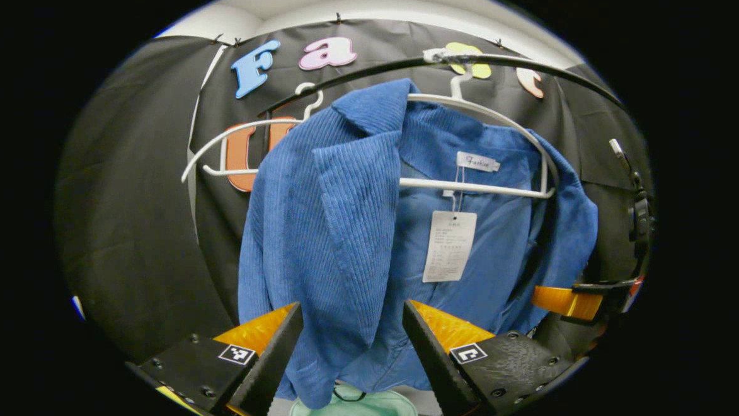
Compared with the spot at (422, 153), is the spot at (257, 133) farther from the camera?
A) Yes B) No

A)

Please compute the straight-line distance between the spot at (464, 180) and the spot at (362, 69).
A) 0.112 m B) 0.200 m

B)

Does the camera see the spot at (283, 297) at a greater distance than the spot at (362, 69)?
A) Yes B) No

B)

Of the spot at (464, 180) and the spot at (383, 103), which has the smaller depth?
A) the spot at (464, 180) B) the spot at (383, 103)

B)

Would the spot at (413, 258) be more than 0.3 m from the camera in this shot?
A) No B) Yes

A)

